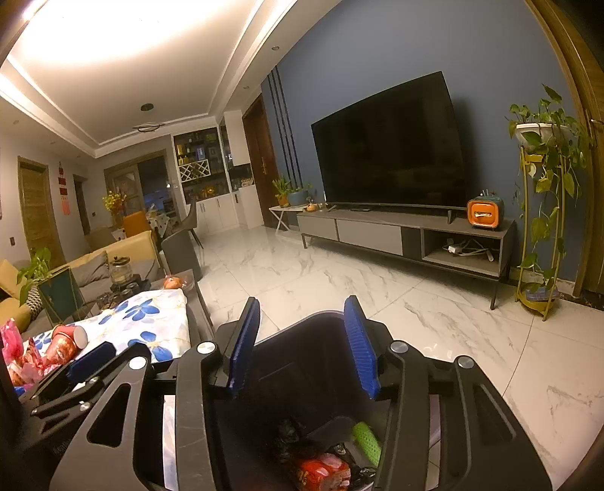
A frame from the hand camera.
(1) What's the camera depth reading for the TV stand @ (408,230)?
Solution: 4.2 feet
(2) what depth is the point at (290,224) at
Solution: 11.4 feet
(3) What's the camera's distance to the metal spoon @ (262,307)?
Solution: I can't spot any metal spoon.
